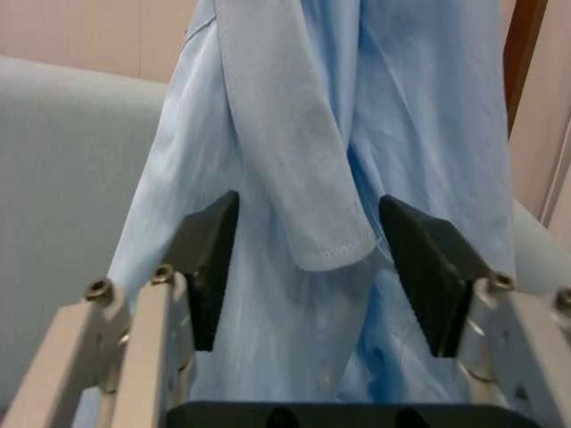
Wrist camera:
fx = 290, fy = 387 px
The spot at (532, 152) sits 79.6 centimetres from the camera.
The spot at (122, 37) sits 53.0 centimetres from the camera.
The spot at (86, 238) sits 44.3 centimetres from the camera.
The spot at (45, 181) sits 41.5 centimetres from the camera.
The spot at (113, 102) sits 42.0 centimetres from the camera.
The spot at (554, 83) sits 75.5 centimetres from the camera.
